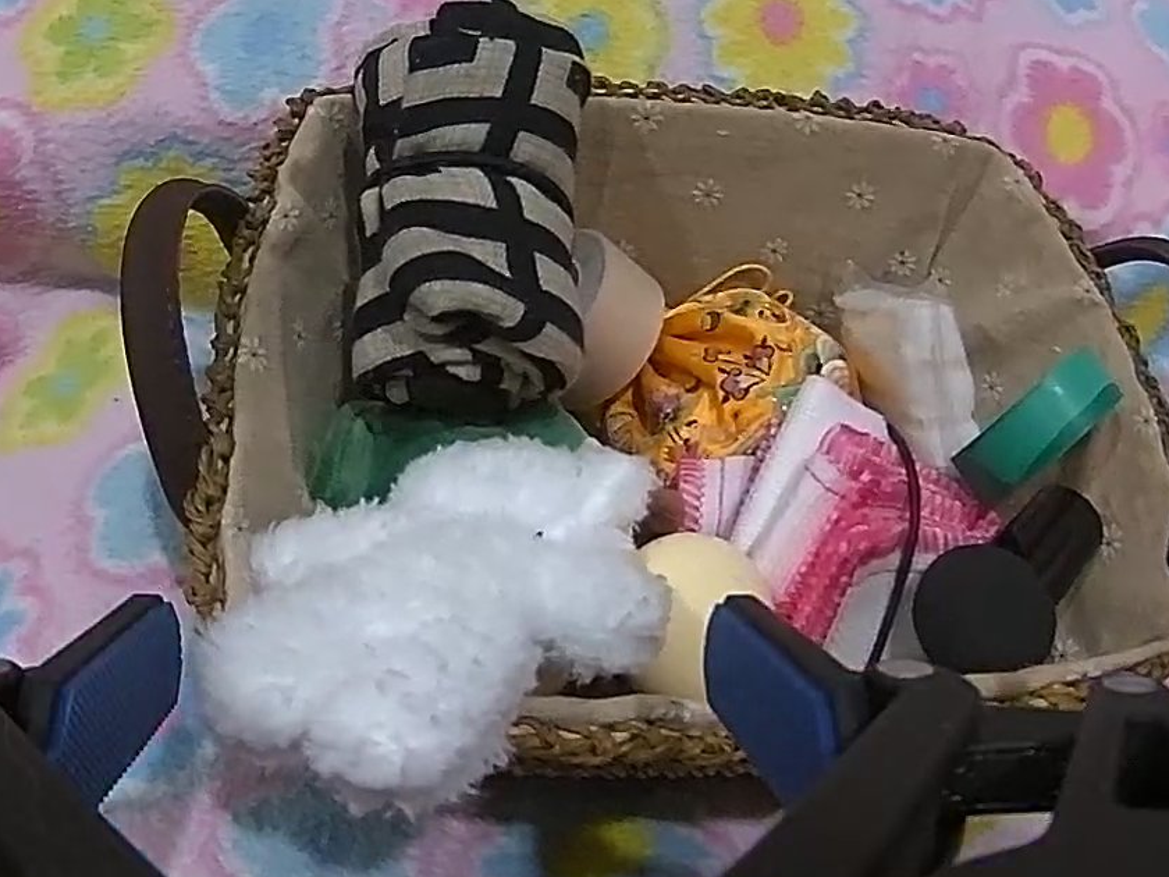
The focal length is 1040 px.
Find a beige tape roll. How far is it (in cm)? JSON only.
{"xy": [626, 309], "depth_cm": 29.0}
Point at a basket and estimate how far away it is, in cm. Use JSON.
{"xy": [820, 190], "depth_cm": 30.7}
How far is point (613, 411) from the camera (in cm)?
30.2
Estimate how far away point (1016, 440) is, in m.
0.22
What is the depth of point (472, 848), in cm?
21.9
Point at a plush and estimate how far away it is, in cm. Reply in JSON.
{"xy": [379, 654], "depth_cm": 15.0}
